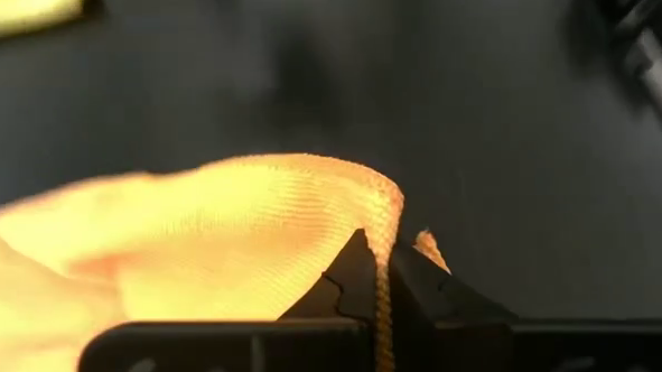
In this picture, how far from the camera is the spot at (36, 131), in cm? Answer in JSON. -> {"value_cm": 24}
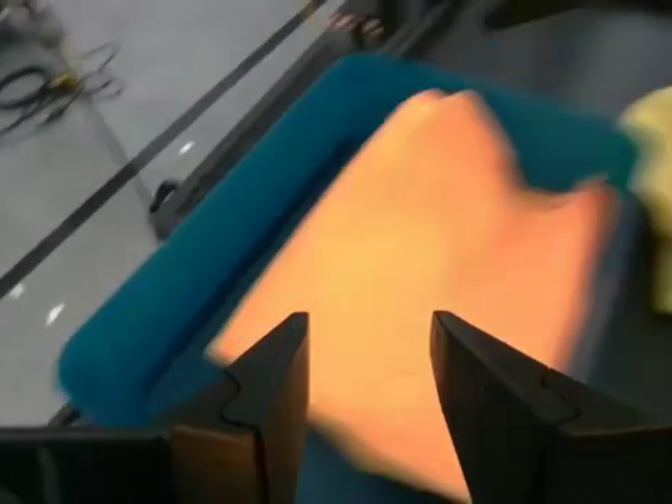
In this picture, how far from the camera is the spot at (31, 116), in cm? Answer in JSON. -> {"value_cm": 200}
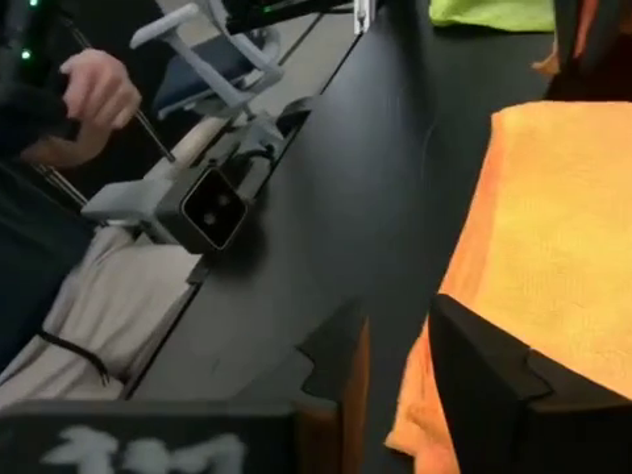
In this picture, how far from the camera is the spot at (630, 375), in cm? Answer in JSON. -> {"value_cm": 14}
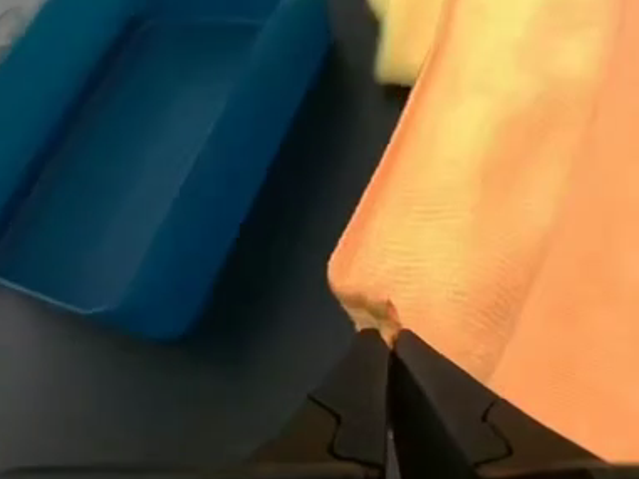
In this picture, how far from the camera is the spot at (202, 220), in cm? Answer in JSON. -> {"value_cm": 27}
